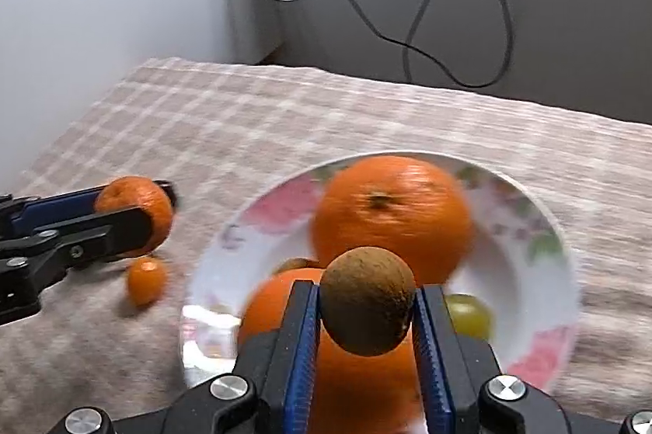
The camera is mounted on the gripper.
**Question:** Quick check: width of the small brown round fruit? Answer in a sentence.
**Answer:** Edge to edge, the small brown round fruit spans 2.3 cm.

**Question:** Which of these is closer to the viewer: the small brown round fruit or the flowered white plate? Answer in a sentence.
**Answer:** Depth-wise, of the small brown round fruit and the flowered white plate, the nearer is the small brown round fruit.

